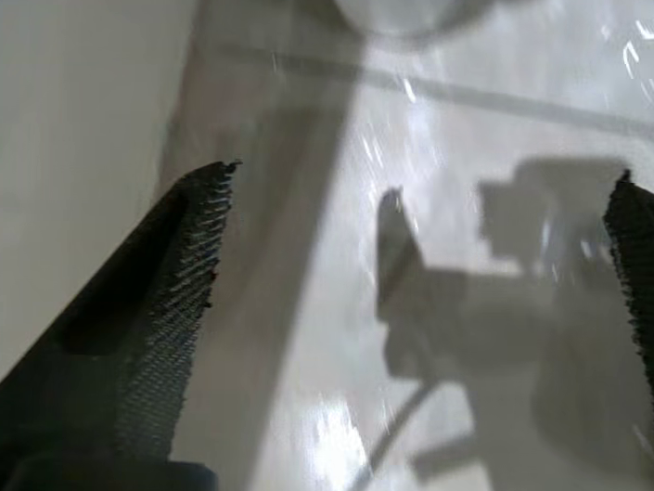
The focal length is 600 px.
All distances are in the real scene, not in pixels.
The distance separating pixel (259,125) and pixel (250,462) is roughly 0.17 m.
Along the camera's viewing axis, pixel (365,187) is 0.29 m out.
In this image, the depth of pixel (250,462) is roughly 0.30 m.
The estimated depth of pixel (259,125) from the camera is 0.31 m.
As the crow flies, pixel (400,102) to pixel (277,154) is 0.07 m.
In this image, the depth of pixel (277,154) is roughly 0.30 m.
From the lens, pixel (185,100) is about 0.32 m away.
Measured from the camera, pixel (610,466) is 0.27 m away.
